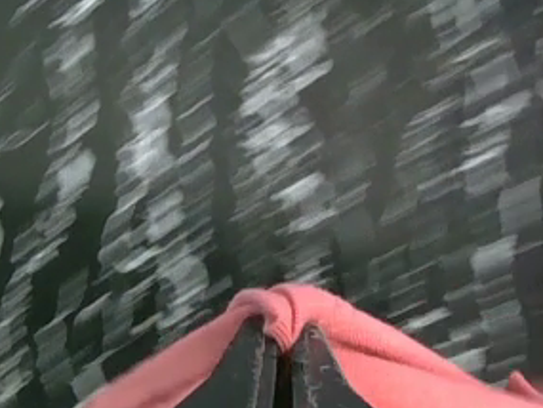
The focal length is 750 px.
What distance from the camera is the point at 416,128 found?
686 mm

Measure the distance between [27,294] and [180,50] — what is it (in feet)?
0.780

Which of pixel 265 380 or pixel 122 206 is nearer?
pixel 265 380

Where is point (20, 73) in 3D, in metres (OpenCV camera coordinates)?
(-0.187, -0.097, 0.565)

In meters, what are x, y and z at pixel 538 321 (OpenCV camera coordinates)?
(0.242, 0.106, 0.659)

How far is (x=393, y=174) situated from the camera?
657 mm

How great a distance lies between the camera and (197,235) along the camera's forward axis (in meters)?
0.570

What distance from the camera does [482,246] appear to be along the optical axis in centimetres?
66.6

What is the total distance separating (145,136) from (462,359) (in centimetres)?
31.8

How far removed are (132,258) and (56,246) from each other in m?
0.054

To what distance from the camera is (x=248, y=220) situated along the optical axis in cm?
59.1

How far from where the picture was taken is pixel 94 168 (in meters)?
0.559

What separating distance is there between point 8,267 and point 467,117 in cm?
43.9

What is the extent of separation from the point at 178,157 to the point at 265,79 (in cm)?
11.3

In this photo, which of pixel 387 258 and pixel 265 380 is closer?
pixel 265 380

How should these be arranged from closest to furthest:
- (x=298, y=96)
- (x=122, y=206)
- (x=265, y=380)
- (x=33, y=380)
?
(x=265, y=380) → (x=33, y=380) → (x=122, y=206) → (x=298, y=96)

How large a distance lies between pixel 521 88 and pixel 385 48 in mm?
157

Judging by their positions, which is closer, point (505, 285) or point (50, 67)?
point (50, 67)

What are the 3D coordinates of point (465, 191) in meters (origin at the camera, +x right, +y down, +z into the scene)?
(0.179, -0.011, 0.681)

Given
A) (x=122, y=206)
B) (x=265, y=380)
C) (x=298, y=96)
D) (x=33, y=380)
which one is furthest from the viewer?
(x=298, y=96)

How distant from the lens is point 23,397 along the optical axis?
1.591ft

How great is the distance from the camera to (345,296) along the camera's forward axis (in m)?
0.598

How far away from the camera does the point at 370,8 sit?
2.351 ft
